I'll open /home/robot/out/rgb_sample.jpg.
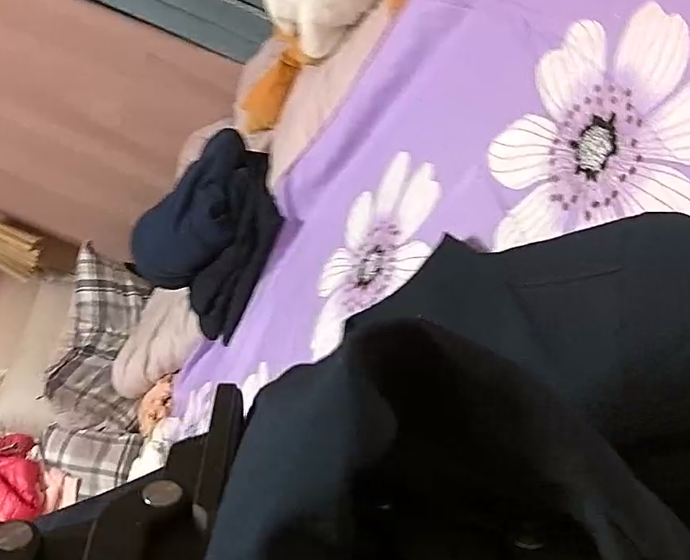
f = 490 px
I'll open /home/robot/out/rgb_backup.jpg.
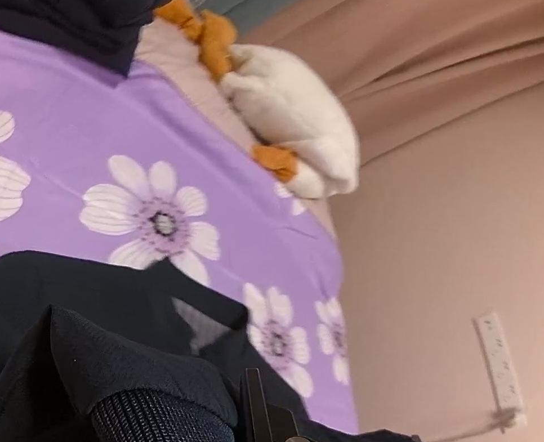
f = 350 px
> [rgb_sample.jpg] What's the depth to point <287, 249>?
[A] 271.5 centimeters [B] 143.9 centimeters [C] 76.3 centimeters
[C]
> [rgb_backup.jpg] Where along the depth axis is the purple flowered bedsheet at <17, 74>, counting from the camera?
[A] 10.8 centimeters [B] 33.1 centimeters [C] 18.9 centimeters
[B]
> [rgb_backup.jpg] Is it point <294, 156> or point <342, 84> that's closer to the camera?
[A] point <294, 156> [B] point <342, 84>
[A]
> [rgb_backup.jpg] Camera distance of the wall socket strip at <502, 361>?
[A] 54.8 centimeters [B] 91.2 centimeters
[B]
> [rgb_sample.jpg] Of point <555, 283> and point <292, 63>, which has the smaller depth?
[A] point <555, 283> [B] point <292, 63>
[A]
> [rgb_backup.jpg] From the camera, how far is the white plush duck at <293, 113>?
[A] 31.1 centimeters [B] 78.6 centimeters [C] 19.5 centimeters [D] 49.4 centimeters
[B]
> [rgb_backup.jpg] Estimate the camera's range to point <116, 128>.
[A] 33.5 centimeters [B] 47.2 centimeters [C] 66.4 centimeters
[B]
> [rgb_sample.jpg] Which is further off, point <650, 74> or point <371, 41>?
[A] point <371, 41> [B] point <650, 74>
[A]
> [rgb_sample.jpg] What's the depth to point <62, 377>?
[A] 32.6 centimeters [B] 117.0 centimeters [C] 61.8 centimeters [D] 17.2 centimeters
[B]
